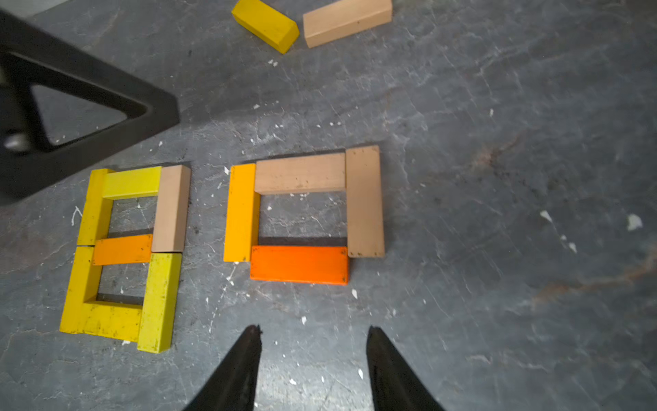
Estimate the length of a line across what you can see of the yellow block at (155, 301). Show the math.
Real size: about 3.2 cm
Endpoints: (143, 300), (175, 304)
Size in the image = sqrt((175 - 143)^2 + (304 - 300)^2) = 32 px
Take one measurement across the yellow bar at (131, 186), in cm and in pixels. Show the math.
Real size: about 3.3 cm
Endpoints: (130, 170), (133, 197)
Size in the image = sqrt((133 - 130)^2 + (197 - 170)^2) = 27 px
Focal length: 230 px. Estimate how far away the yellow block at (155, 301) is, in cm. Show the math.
Depth = focal length * real size / size in the image = 230 * 3.2 / 32 = 23.0 cm
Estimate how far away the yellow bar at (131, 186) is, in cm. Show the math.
Depth = focal length * real size / size in the image = 230 * 3.3 / 27 = 28.1 cm
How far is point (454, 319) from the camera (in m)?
0.17
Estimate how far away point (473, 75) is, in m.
0.20
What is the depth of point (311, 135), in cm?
23.8
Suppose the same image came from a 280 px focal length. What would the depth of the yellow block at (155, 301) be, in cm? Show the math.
Depth = focal length * real size / size in the image = 280 * 3.2 / 32 = 28.0 cm
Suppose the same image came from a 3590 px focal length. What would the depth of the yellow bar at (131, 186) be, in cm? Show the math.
Depth = focal length * real size / size in the image = 3590 * 3.3 / 27 = 438.8 cm
